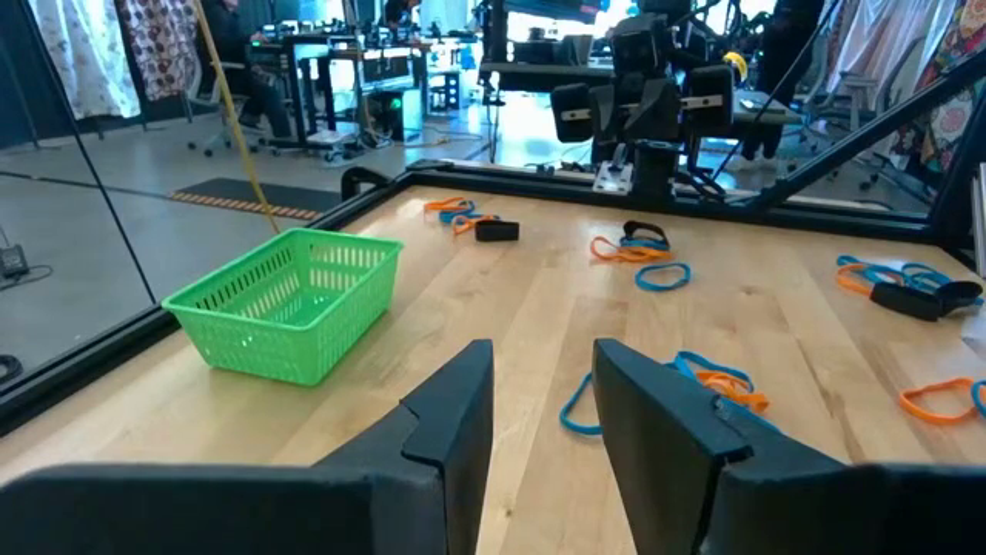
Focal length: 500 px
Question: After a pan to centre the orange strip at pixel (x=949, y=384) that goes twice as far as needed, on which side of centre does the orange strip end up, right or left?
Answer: Left

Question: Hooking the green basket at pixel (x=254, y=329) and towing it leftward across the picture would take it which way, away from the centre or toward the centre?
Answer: Away from the centre

